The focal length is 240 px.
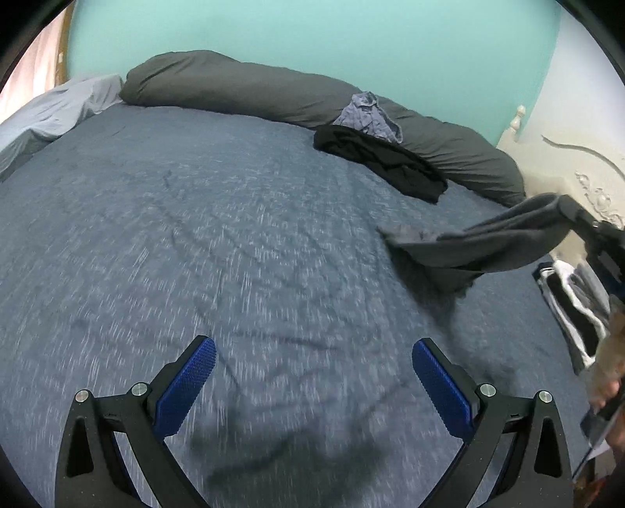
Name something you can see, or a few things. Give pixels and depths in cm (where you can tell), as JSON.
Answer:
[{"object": "long dark grey bolster", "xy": [234, 86], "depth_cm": 58.8}, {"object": "wide blue heathered bedspread", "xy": [195, 235], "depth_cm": 28.4}, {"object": "slack sling", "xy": [488, 242]}, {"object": "rumpled pale blue cloth", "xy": [369, 115], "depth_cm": 67.0}, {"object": "crumpled black garment", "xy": [383, 160], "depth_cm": 60.4}]

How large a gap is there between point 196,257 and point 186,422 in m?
0.183

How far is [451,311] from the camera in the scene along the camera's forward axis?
33.7cm

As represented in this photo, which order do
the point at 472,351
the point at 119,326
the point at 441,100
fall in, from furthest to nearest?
the point at 441,100 → the point at 472,351 → the point at 119,326

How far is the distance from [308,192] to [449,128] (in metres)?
0.798

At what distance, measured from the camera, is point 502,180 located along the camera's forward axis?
768 millimetres

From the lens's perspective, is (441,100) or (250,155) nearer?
(250,155)

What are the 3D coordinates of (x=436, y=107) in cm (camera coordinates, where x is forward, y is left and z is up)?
(89.2, -60.3, 79.4)

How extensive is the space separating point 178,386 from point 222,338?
15.5 cm

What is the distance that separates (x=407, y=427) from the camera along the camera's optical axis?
0.206 meters

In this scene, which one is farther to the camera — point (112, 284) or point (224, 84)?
point (224, 84)

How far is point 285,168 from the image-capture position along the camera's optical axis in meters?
0.473

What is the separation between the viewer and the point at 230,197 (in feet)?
1.175

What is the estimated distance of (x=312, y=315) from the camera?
265 millimetres

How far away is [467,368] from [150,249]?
455 millimetres

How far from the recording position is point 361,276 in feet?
1.074

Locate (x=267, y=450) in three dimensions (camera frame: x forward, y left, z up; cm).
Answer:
(16.3, 4.1, -15.8)

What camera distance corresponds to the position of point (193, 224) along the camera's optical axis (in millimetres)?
295
